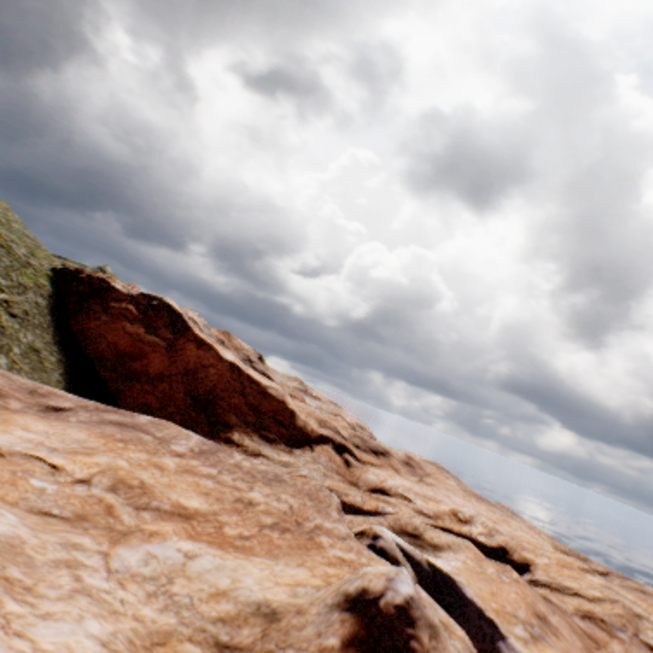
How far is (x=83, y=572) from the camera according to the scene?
15.8 m

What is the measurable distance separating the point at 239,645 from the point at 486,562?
623 inches

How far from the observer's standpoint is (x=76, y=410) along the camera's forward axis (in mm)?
28126

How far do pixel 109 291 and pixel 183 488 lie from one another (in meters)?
26.1

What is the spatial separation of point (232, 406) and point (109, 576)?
27.3m

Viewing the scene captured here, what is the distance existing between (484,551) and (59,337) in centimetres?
3261

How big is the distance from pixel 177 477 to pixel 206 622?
9.37 metres

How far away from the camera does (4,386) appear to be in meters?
27.4

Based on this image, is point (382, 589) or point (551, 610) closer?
point (382, 589)

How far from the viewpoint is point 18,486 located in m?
19.7

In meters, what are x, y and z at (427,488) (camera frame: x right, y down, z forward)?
(9.15, 14.23, 50.19)

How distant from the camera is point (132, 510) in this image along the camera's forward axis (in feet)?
69.3

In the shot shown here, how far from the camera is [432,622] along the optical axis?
15.9 meters

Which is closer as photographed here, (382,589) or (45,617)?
(45,617)

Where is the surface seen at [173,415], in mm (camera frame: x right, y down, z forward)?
(-10644, 6127, 40375)

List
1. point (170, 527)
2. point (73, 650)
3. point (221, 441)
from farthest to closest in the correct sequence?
point (221, 441) > point (170, 527) > point (73, 650)

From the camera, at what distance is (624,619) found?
30.8 meters

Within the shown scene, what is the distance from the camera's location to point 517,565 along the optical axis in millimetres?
35364

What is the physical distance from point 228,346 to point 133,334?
17.5 metres

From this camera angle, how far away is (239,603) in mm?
16527

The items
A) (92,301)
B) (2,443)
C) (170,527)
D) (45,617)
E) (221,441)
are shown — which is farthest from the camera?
(92,301)

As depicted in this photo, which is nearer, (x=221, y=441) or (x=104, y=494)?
(x=104, y=494)

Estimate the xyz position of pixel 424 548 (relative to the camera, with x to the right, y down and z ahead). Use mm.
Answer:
(4737, 10472, 27088)
